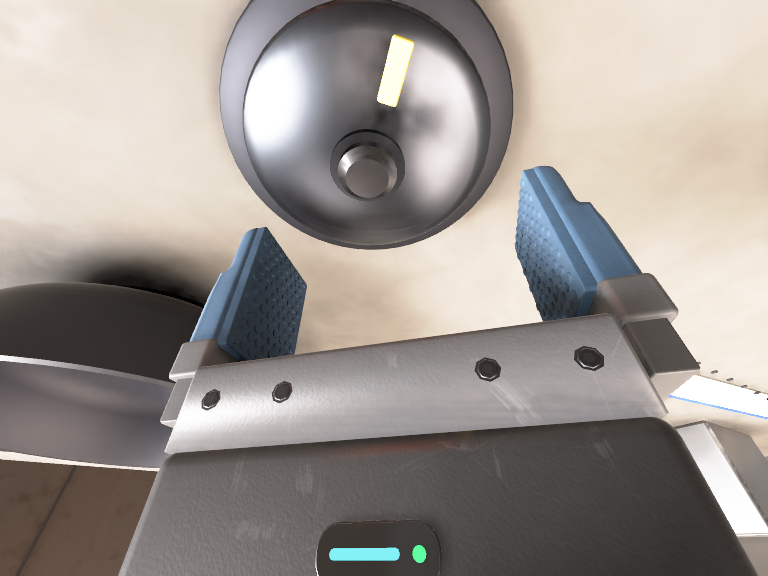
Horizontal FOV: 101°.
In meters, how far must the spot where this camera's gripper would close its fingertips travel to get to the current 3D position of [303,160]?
0.064

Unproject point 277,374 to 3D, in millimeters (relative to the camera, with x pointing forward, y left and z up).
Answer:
(72, 24, -20)

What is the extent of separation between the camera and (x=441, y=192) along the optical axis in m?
0.169

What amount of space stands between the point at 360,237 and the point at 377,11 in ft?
0.346

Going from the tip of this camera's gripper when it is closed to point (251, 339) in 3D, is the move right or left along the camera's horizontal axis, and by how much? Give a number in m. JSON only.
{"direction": "left", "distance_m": 0.047}

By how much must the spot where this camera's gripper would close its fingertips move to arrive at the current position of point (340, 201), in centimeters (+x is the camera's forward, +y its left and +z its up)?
(4.1, 2.8, 2.6)

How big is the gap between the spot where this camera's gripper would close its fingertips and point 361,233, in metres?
0.065

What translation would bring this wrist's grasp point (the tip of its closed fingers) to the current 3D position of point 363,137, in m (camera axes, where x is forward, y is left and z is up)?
(0.011, 0.014, 0.046)

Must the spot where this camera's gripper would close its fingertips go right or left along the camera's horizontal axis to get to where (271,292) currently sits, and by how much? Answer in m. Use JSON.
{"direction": "left", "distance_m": 0.047}

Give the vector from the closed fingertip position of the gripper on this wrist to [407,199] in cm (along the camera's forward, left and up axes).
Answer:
(4.1, -0.8, 2.7)

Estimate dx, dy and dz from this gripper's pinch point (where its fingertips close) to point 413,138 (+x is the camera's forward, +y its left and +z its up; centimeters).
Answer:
(1.5, -0.9, 4.7)

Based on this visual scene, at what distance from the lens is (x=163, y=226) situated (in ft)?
0.704

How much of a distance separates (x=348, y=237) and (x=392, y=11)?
108mm

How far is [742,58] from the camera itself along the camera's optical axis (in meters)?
0.142

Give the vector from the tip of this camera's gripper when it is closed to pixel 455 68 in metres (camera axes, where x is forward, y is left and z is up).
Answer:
(-0.003, -0.024, 0.067)

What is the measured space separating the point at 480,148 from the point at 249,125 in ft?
0.354

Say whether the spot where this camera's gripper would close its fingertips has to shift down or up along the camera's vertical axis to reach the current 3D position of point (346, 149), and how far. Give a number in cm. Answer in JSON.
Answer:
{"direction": "up", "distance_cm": 4.2}

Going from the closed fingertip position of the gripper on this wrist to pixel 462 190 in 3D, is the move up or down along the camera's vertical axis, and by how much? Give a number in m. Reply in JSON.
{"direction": "up", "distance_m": 0.031}

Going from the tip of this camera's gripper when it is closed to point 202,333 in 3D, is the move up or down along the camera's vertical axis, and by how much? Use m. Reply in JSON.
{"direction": "down", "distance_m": 0.034}

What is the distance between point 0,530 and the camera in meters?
1.087
